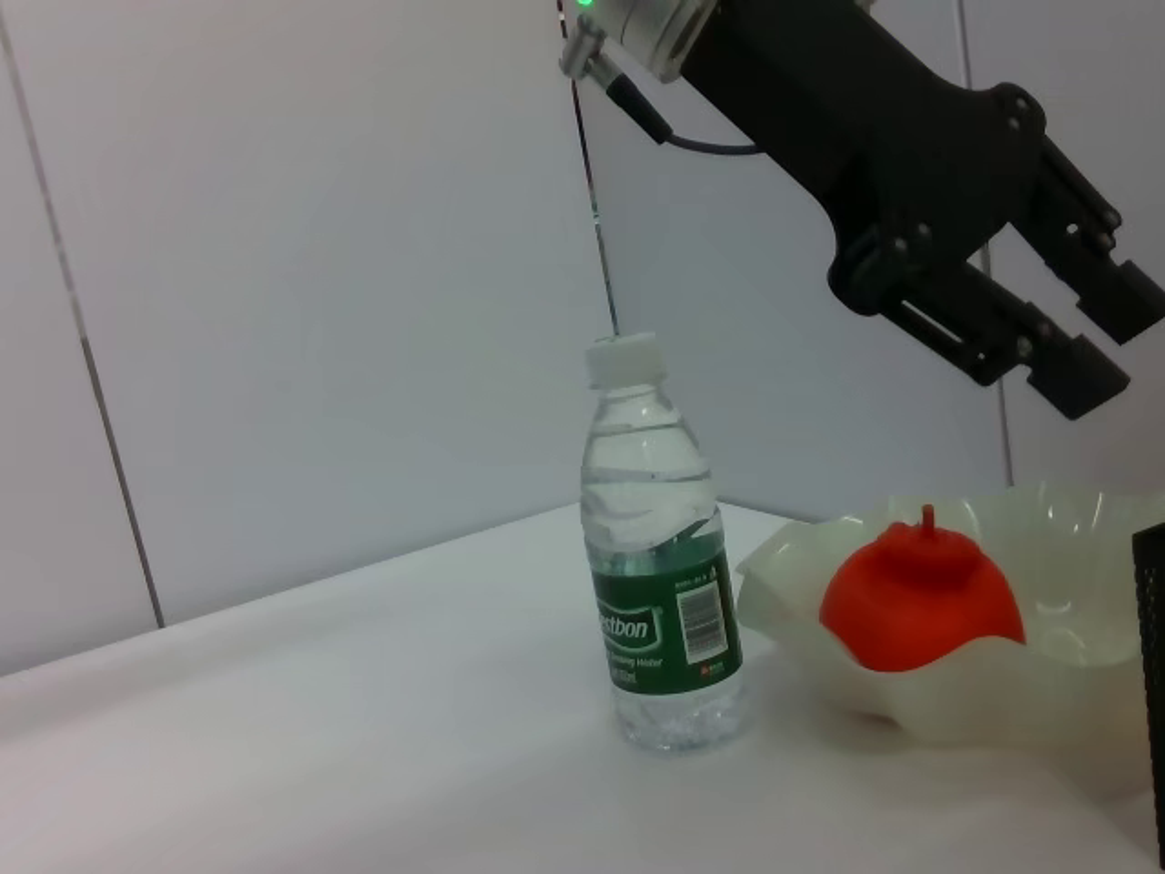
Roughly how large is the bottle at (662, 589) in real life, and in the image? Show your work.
True size ≈ 17.4 cm
Endpoints: (623, 338), (687, 748)
Size in the image = √((687 - 623)² + (748 - 338)²) = 415 px
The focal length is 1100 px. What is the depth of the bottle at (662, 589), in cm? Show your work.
Distance from the camera = focal length · true size / size in the image = 1100 · 17.4 / 415 = 46.1 cm
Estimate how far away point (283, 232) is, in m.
0.798
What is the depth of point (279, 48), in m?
0.780
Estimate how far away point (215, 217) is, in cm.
77.8
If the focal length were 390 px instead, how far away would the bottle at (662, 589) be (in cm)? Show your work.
Distance from the camera = focal length · true size / size in the image = 390 · 17.4 / 415 = 16.4 cm
